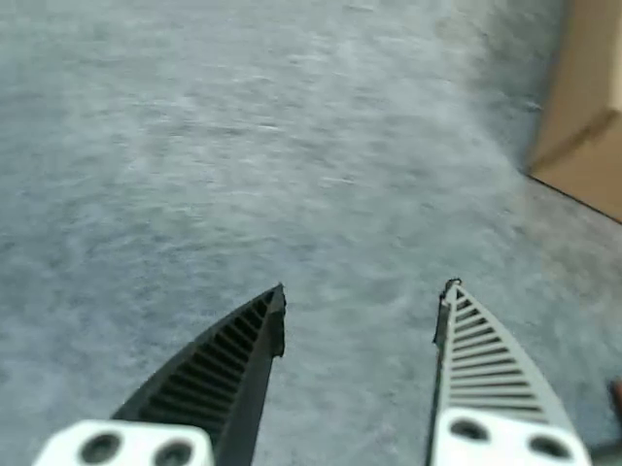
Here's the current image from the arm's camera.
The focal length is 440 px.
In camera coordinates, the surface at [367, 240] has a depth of 17.7 cm.
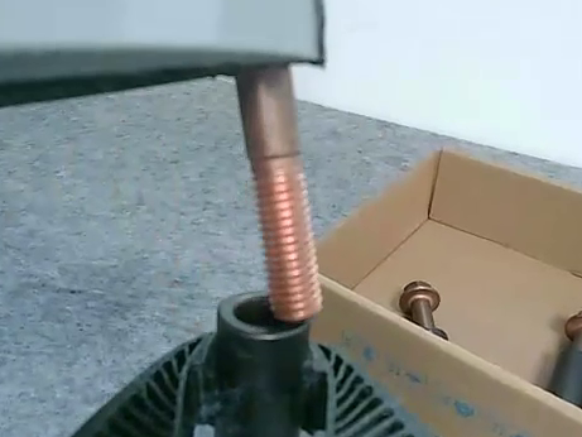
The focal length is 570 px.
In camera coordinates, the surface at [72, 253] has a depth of 35.2 cm.
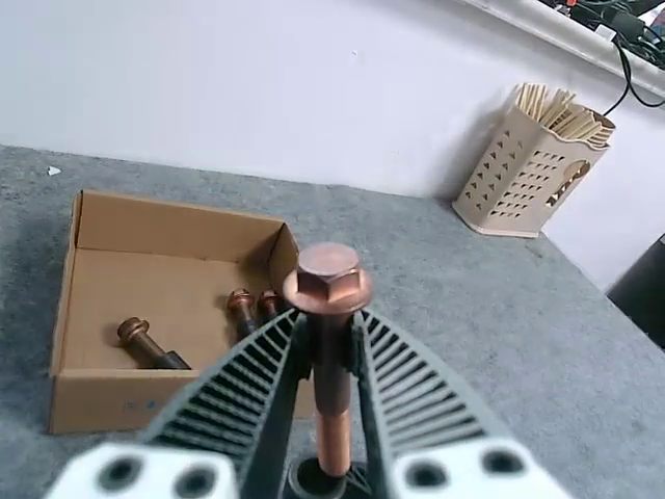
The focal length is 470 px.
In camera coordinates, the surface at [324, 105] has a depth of 50.1 cm.
